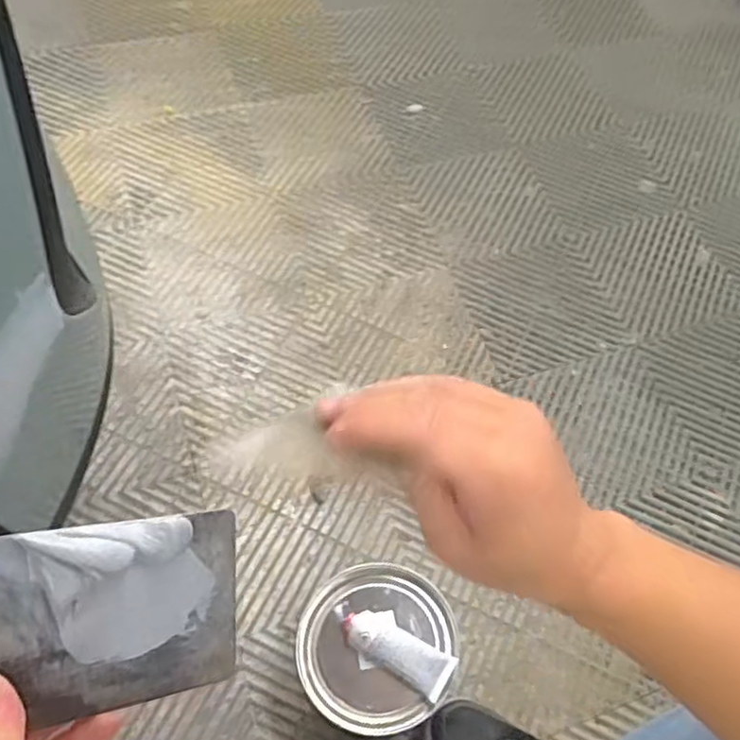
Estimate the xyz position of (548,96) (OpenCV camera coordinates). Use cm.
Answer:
(30.7, -45.9, 117.2)

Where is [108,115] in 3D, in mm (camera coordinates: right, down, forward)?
(-396, -386, 1116)

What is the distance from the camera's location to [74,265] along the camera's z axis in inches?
23.32

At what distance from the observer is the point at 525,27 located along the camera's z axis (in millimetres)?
1238

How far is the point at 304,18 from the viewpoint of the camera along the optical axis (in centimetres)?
124.3

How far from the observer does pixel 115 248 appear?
98.8 centimetres

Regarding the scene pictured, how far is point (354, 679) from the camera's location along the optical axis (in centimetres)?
64.1

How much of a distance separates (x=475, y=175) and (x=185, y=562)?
36.28 inches

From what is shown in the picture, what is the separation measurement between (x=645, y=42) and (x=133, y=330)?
1.00 meters

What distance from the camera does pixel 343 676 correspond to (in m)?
0.64

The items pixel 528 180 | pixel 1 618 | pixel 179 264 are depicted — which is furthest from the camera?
pixel 528 180

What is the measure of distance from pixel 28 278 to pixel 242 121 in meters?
0.73

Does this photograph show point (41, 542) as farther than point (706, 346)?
No

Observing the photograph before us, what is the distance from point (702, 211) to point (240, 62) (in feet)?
2.58

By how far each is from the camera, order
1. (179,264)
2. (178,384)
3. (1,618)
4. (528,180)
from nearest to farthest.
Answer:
(1,618) < (178,384) < (179,264) < (528,180)

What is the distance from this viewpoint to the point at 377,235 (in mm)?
1022

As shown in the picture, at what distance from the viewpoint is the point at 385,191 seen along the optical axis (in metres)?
1.06

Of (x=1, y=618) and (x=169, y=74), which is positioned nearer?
(x=1, y=618)

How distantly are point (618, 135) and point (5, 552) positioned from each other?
113.2cm

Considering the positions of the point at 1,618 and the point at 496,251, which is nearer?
the point at 1,618

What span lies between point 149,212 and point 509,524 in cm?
89.6

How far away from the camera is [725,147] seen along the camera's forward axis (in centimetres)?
114.5

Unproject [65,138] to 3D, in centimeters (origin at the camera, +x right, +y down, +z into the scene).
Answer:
(-44.6, -34.0, 108.2)
